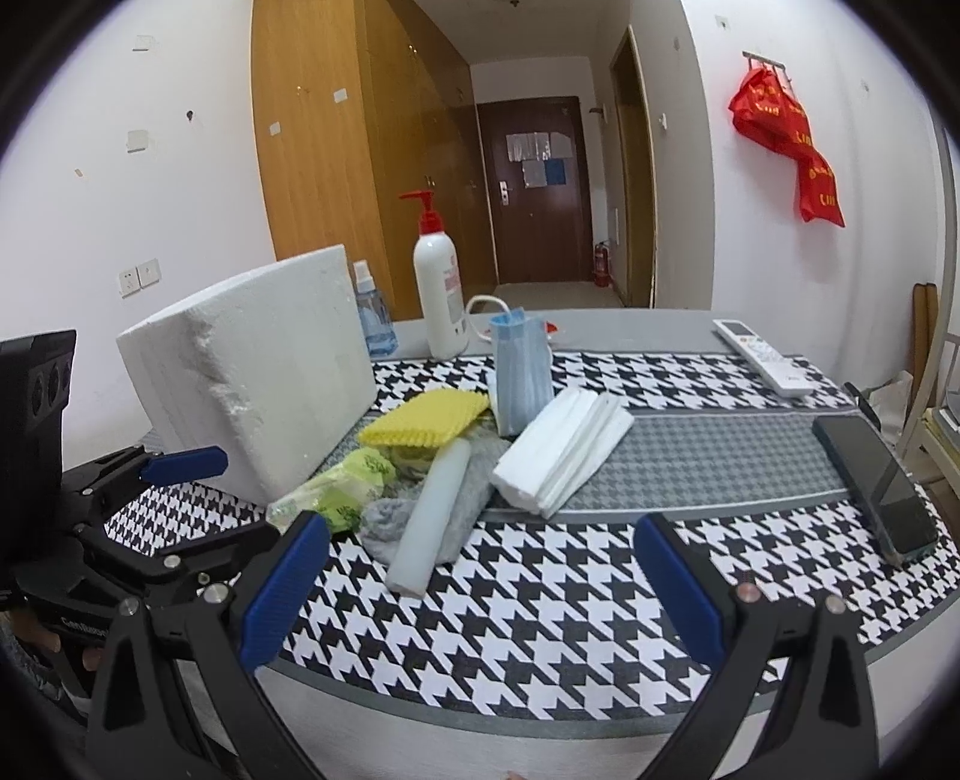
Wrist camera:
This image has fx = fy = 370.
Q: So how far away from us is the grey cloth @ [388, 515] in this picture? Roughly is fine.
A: 0.20 meters.
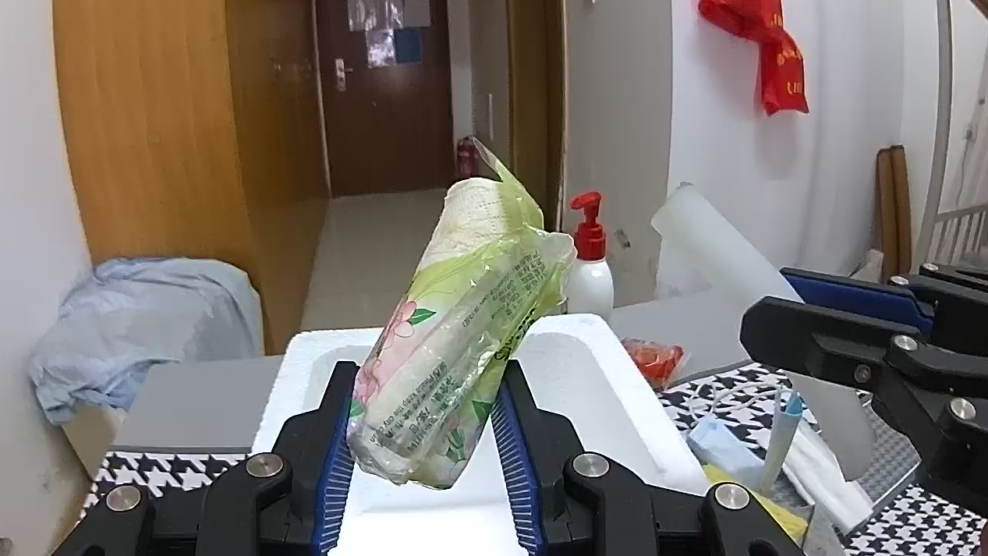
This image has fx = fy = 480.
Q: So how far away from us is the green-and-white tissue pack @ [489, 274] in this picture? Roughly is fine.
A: 0.11 meters.
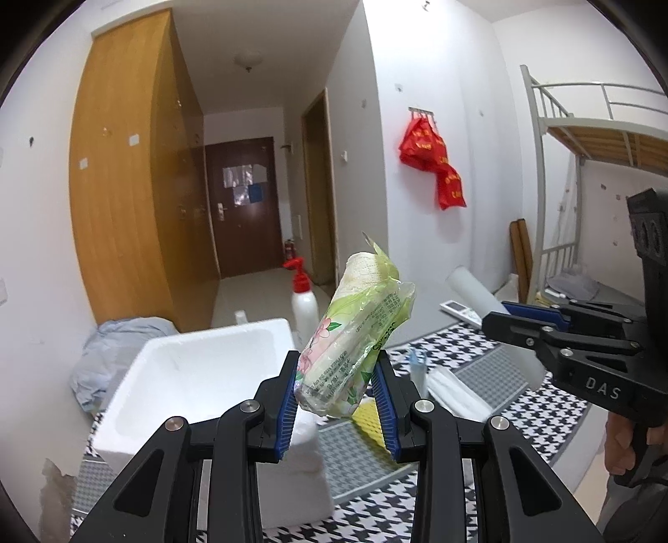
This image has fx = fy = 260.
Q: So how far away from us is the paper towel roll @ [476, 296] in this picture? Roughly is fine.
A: 0.16 meters.
